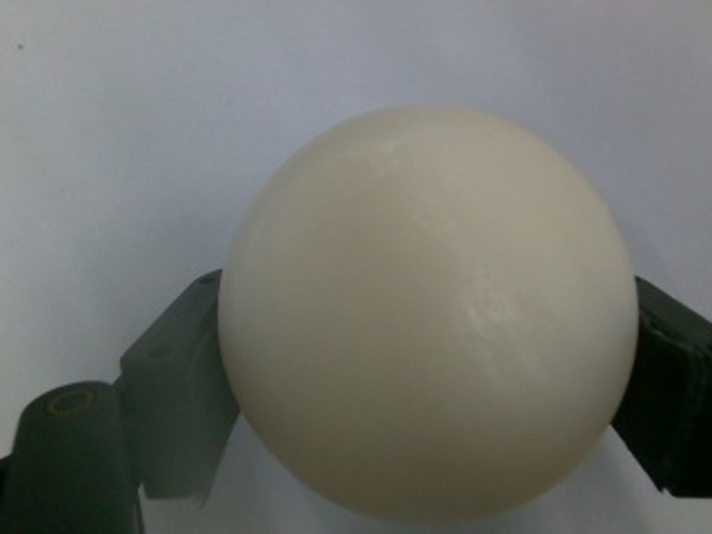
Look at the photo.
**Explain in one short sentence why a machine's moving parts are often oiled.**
Oil reduces friction between moving parts, so they run smoothly and wear out more slowly.

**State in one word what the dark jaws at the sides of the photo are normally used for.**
Gripping

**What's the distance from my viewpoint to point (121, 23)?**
12.1 cm.

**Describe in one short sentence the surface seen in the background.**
The background is a plain, pale surface with a slightly bluish-grey tint.

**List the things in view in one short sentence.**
A smooth, cream-white round object and two dark gripper fingers are in view against a pale surface.

